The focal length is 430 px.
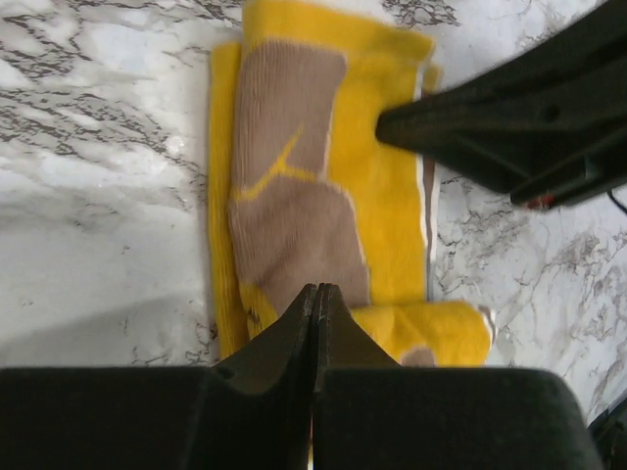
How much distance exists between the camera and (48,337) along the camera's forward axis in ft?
0.476

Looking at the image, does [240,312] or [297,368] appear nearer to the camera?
[297,368]

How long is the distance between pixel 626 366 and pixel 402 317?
1.648 feet

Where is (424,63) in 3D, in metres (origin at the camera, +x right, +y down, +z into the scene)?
(0.058, -0.089, 0.217)

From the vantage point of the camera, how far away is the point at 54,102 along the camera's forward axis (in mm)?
143

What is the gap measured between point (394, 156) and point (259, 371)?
16.7 cm

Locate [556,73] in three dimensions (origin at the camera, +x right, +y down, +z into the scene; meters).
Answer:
(0.101, -0.067, 0.171)

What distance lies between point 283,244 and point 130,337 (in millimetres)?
67

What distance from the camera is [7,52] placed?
135mm

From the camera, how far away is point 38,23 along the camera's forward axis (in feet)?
0.456

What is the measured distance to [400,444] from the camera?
3.0 cm

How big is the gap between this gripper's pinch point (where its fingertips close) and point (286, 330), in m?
0.051

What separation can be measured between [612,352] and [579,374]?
99 mm

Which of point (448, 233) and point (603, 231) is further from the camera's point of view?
point (603, 231)

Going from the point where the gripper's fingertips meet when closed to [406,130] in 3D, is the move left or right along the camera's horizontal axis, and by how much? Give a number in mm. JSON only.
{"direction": "right", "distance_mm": 44}

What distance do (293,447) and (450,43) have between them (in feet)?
0.875

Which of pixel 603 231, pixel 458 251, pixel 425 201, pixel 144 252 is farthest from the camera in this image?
pixel 603 231

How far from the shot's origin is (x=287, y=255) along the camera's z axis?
0.575 feet

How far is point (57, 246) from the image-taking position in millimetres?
145

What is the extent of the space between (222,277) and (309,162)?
6.0 cm

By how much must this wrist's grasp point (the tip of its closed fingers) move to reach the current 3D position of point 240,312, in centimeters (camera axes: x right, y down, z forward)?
(-3.2, 1.2, 2.7)

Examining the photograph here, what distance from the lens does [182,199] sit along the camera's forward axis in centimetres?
16.9

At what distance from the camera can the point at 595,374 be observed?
451mm

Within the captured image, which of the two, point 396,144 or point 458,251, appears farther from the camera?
point 458,251

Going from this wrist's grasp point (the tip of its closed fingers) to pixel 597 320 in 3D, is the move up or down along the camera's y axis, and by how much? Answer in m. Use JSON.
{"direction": "down", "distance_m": 0.075}

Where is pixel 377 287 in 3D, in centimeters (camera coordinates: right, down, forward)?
(3.3, 2.7, 21.4)

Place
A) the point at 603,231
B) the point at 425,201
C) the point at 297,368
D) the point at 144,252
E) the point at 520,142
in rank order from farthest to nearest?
1. the point at 603,231
2. the point at 425,201
3. the point at 520,142
4. the point at 144,252
5. the point at 297,368
